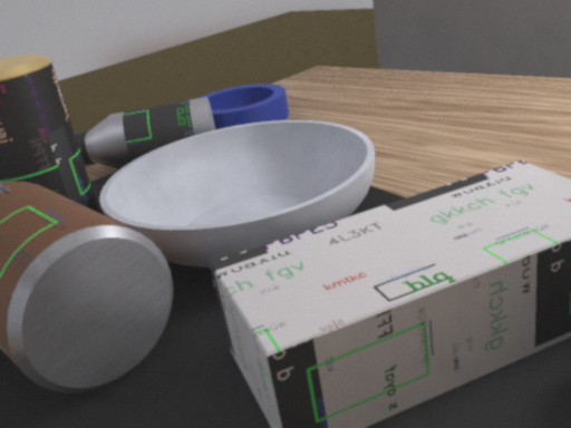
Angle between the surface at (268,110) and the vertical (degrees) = 1°
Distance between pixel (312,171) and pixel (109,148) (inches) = 7 in
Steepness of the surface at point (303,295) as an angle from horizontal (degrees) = 0°
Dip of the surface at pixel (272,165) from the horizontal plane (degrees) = 41°
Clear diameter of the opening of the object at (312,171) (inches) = 6 in
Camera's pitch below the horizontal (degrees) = 25°
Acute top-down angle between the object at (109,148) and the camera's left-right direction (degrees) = 6°
